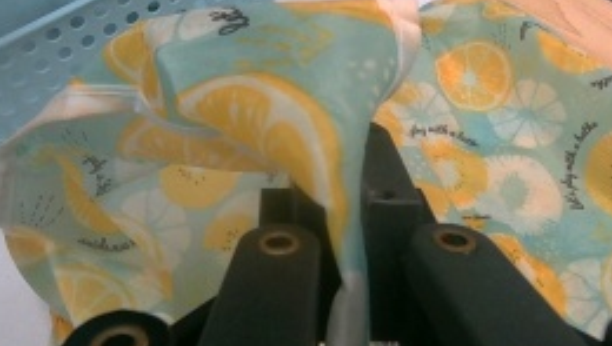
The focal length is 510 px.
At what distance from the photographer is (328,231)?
0.082 metres

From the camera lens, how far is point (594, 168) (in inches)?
10.77

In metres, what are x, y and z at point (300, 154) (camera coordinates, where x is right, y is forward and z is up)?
(-0.001, 0.088, 0.003)

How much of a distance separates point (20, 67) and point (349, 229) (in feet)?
0.876

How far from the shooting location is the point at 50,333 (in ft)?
0.852

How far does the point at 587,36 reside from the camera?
36.3cm

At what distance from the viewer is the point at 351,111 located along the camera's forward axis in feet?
0.301

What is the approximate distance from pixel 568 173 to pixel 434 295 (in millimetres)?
249

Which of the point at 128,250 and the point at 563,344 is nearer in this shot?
the point at 563,344

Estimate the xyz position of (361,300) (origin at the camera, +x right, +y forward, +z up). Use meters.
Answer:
(0.008, 0.078, -0.019)

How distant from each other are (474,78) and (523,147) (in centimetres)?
5.5

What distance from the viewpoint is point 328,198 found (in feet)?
0.271

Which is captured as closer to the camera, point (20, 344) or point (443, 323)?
point (443, 323)

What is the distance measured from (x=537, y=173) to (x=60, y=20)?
0.275 m

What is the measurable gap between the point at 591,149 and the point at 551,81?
43 mm

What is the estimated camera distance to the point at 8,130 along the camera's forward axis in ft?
0.998

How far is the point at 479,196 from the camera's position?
278 millimetres

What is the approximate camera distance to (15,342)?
26.0 centimetres

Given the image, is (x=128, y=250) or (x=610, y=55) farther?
(x=610, y=55)

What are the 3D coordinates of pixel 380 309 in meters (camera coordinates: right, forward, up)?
(0.011, 0.080, -0.021)

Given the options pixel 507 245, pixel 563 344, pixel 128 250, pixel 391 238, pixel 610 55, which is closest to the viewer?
pixel 563 344

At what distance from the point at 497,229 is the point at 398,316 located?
0.666 feet

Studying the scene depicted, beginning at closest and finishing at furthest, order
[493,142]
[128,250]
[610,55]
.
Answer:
[128,250], [493,142], [610,55]
